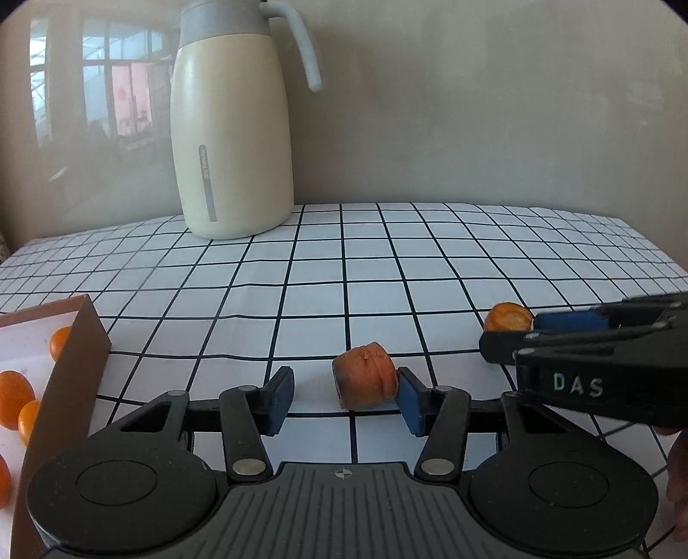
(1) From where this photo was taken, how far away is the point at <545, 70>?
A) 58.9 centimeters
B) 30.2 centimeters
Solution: B)
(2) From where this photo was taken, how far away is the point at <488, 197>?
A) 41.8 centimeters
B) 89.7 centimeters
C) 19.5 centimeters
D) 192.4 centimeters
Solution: A)
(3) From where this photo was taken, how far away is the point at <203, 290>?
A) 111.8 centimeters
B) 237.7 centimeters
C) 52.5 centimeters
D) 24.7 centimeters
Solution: D)
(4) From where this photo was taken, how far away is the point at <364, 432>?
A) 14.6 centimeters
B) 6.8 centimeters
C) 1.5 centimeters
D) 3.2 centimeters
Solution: A)
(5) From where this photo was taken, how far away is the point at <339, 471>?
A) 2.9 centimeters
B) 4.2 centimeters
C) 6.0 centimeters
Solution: C)
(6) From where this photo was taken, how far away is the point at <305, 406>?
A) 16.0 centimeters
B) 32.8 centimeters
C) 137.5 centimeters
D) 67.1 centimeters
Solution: A)
